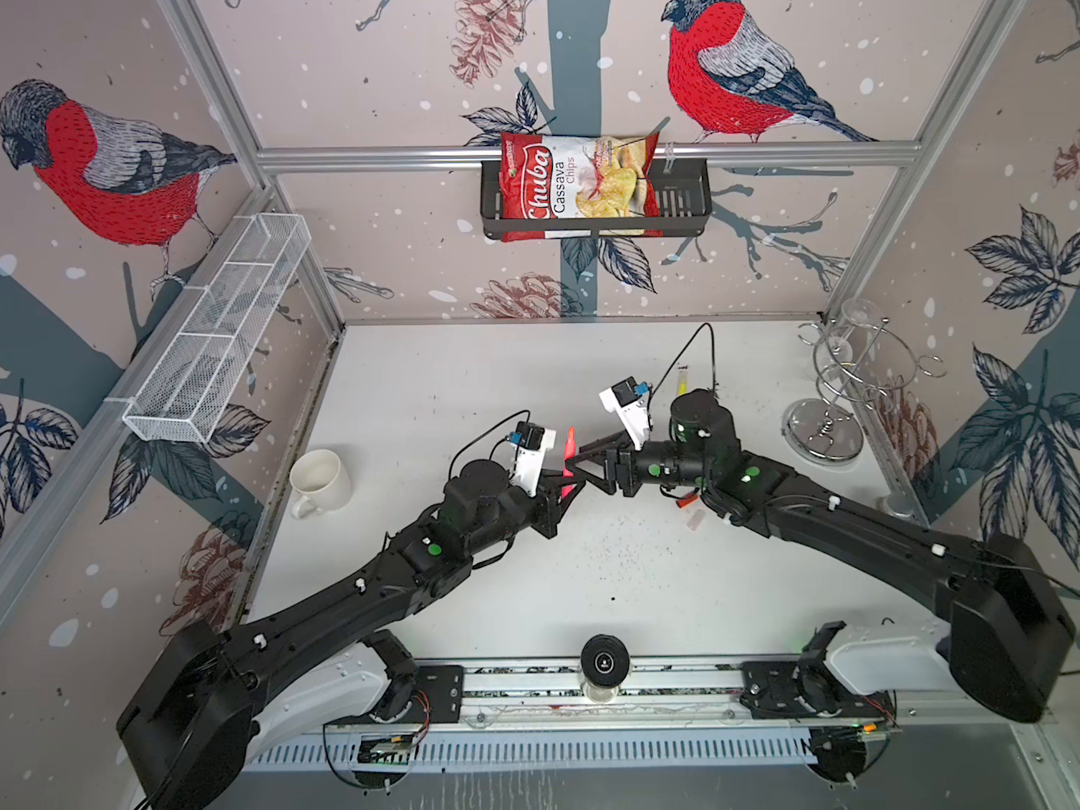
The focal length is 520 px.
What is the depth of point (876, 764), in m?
0.695
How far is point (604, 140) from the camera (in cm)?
87.0
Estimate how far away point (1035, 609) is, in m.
0.438
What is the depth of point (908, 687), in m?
0.547
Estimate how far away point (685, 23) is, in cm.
82.1
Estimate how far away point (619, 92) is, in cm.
89.9
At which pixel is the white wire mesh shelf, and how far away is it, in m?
(187, 389), 0.717 m
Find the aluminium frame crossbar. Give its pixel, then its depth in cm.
(268, 157), 93.7 cm
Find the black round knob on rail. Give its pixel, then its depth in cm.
(604, 659), 67.2 cm
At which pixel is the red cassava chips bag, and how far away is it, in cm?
(543, 175), 89.1 cm
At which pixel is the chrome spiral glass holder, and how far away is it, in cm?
(866, 364), 114.1 cm
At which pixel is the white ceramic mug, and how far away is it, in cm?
(321, 480), 88.6 cm
